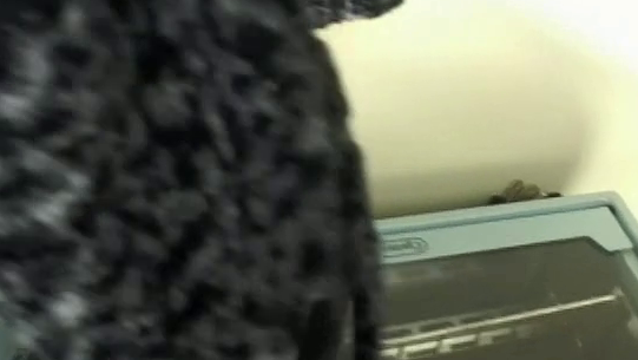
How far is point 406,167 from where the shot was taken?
1.462ft

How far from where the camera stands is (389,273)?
398 millimetres

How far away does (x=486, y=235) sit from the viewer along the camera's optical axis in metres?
0.421

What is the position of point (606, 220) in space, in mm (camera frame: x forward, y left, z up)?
(444, -152, -21)

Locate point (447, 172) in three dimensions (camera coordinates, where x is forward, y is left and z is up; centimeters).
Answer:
(45.7, -6.9, 0.4)

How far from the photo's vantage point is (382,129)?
1.379ft

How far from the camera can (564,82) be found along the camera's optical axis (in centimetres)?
42.8

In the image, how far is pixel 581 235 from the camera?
0.432 metres

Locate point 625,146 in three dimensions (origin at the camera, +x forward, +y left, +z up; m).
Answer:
(0.483, -0.176, 0.019)

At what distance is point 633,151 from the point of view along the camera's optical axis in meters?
0.489

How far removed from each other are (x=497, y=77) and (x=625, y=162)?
132 mm

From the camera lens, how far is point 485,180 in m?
0.469

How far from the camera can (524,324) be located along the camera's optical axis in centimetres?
39.0
